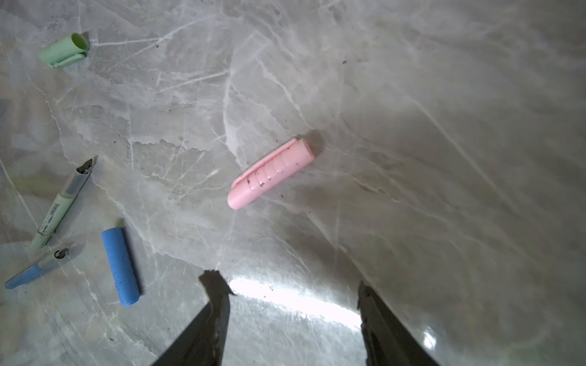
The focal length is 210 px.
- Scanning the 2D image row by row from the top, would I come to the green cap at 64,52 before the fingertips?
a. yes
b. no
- a
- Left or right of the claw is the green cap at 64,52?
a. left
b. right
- a
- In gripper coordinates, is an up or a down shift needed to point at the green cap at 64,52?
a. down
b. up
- b
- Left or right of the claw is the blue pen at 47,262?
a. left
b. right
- a
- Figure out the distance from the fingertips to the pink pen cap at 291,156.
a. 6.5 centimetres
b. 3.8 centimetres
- a
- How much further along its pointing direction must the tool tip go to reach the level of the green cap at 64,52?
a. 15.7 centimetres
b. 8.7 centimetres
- a
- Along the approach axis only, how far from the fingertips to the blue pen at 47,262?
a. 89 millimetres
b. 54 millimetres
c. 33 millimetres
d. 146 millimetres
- a
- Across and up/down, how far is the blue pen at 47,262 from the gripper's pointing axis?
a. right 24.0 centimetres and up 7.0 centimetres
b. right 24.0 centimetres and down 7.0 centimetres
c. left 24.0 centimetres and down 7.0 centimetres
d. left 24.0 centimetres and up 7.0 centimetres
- c
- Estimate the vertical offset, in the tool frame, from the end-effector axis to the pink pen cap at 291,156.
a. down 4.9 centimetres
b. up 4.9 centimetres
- b
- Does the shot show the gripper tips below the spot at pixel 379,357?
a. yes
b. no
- b
